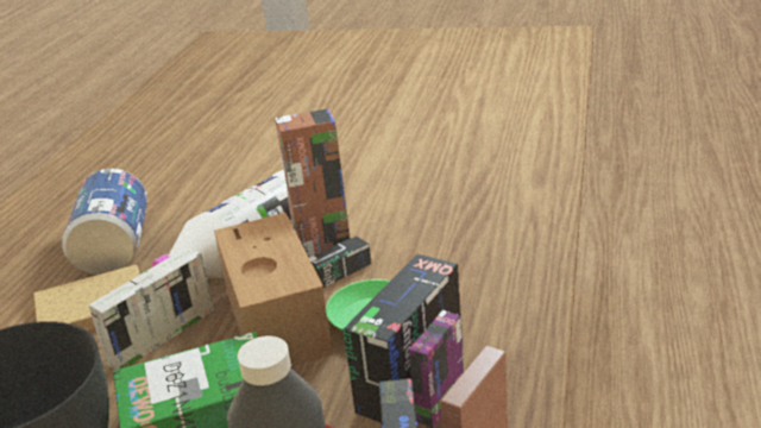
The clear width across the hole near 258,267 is 3.2 centimetres.
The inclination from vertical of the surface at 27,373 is 10°.
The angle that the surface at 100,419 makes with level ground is 80°.
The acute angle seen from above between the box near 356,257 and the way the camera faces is 55°.
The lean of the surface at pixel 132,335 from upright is 0°.
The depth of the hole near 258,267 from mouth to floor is 0.8 centimetres.
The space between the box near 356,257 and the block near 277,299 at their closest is 0.9 centimetres.
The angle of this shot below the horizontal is 30°.
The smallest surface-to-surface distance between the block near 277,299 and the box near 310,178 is 1.6 centimetres.
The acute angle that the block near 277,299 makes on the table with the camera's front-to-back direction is 15°.
